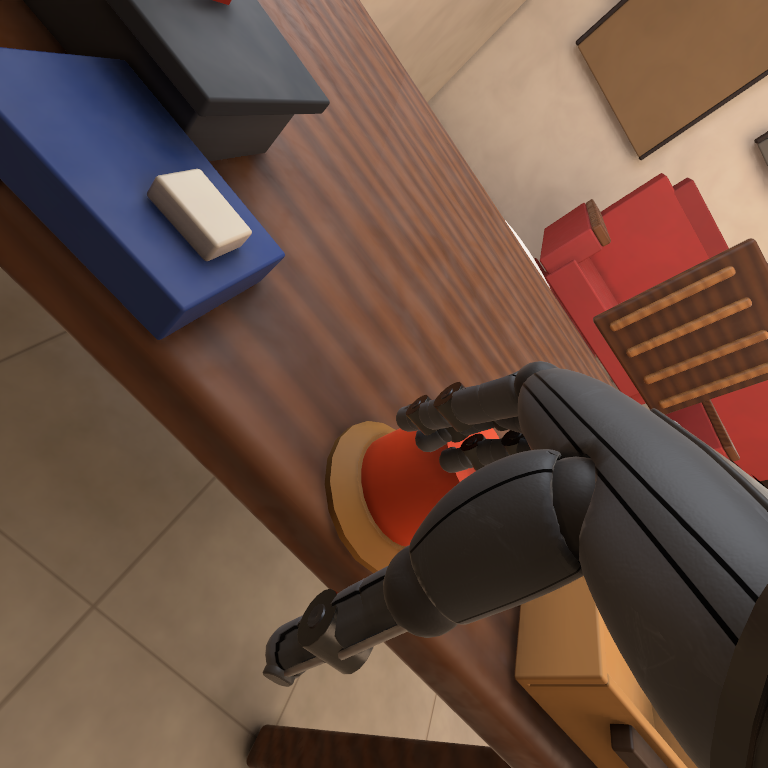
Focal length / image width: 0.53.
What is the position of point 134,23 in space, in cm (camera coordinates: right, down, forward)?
(-12.0, -17.4, 20.2)

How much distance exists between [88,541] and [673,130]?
4269 mm

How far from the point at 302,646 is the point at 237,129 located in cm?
29.9

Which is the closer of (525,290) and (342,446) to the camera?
(342,446)

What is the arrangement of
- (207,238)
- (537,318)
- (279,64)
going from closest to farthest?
(207,238)
(279,64)
(537,318)

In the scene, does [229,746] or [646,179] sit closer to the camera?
[229,746]

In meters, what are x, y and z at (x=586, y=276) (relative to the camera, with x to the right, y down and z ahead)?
(1.151, -0.611, 2.381)

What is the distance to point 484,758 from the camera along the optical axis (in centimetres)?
53.6

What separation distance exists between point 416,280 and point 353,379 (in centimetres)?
19.1

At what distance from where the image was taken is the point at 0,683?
24.84 inches

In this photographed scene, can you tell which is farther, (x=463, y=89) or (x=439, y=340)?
(x=463, y=89)

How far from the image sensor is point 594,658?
25.9 cm

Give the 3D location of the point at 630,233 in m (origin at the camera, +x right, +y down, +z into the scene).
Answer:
(1.637, -0.999, 2.780)

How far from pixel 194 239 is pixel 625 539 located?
210mm

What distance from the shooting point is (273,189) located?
328mm

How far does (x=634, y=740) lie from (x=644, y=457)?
0.303 meters

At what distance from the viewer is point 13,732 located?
2.035 ft

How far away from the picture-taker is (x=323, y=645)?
0.097 m

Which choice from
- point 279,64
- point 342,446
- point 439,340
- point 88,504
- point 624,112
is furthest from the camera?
point 624,112

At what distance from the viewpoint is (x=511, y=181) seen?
382.5cm

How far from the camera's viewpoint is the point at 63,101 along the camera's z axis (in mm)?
187

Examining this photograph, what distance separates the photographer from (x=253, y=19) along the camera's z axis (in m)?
0.281

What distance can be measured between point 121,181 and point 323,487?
0.181 meters
